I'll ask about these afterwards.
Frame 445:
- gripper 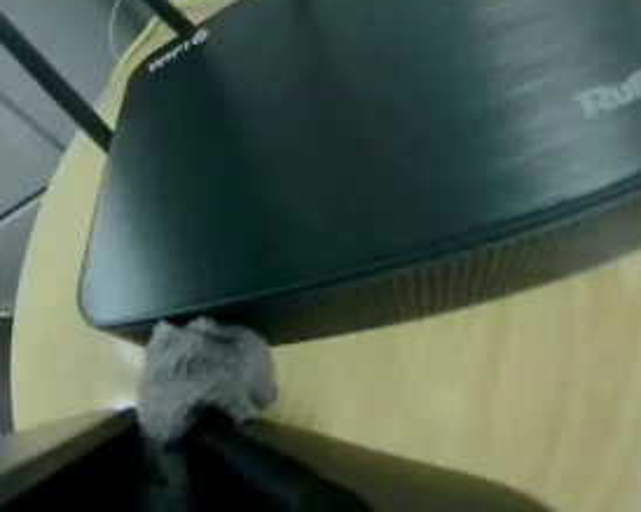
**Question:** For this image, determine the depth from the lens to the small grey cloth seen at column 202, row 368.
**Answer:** Approximately 10 centimetres.

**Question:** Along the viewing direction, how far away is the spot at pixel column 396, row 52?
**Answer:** The camera is 11 centimetres from the spot at pixel column 396, row 52.

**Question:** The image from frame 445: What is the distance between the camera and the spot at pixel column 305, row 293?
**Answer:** Roughly 8 centimetres.

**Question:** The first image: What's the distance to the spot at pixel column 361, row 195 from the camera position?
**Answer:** Depth: 9 centimetres.

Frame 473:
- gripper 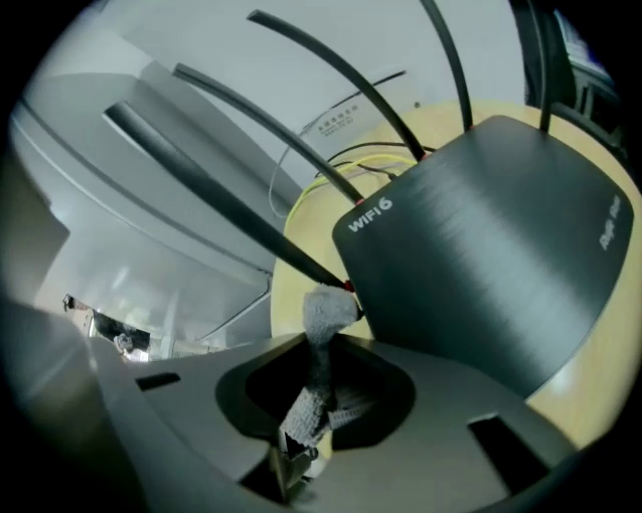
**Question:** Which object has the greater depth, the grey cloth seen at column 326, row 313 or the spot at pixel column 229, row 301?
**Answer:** The spot at pixel column 229, row 301 is further.

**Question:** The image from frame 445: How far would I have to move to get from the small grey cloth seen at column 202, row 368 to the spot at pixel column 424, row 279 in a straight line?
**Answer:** Around 6 centimetres, point to point.

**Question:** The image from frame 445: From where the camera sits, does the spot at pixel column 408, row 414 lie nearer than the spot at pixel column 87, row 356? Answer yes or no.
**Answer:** Yes.

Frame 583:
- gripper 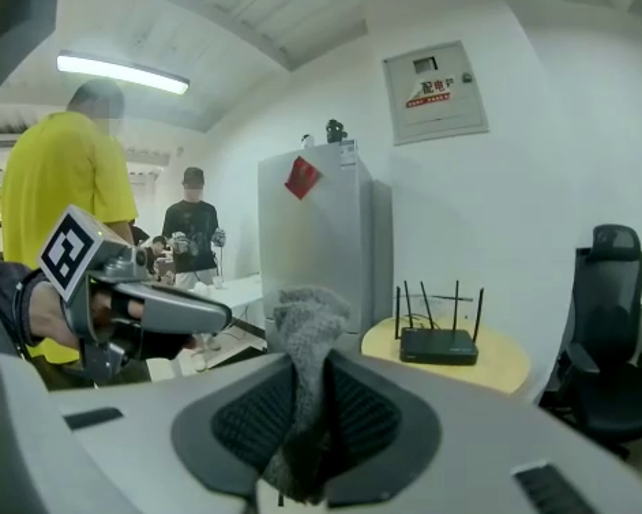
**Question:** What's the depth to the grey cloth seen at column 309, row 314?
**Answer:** I'd estimate 10 centimetres.

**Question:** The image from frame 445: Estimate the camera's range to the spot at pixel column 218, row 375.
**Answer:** The spot at pixel column 218, row 375 sits about 10 centimetres away.

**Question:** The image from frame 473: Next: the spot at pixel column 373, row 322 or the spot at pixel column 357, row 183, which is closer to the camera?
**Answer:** The closer one is the spot at pixel column 373, row 322.

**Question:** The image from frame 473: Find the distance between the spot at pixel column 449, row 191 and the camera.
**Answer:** Its depth is about 8 centimetres.

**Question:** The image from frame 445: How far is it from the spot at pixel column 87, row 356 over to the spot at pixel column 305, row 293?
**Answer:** Just about 13 centimetres.

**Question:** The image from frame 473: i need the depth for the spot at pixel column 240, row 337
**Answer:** I'd say 44 centimetres.

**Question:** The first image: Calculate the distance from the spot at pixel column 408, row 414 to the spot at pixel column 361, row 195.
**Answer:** Close to 6 centimetres.

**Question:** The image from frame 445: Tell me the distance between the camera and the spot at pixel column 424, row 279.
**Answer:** The camera is 9 centimetres from the spot at pixel column 424, row 279.

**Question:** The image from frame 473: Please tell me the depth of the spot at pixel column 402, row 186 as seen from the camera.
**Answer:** About 11 centimetres from the camera.

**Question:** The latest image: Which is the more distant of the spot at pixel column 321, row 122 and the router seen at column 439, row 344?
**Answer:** I think the spot at pixel column 321, row 122.

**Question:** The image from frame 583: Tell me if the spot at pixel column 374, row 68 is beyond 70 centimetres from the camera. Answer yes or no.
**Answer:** Yes.

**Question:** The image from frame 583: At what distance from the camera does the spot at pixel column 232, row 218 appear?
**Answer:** Its depth is about 226 centimetres.

